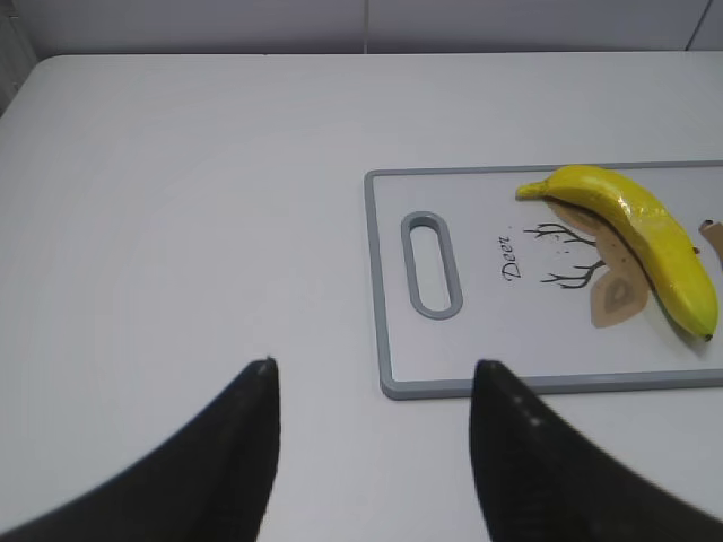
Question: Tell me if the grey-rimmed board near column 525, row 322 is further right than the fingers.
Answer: yes

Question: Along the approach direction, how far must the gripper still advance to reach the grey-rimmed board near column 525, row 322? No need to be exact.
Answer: Around 27 cm to go.

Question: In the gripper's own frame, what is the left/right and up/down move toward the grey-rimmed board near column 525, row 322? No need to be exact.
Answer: Move 12 cm to the right and 12 cm down.

